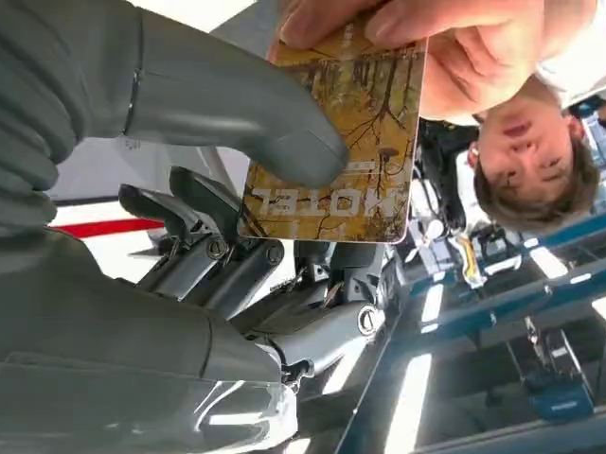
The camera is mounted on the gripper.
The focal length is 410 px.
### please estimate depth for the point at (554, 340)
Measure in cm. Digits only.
192.3

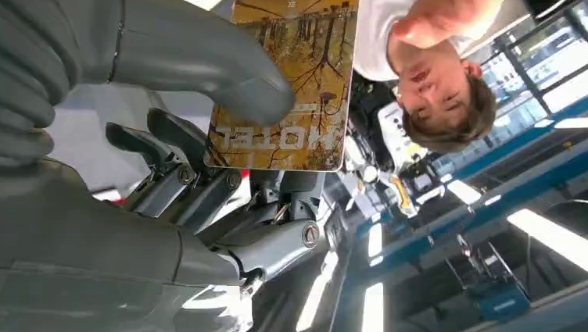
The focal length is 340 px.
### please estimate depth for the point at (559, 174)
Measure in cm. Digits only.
352.8

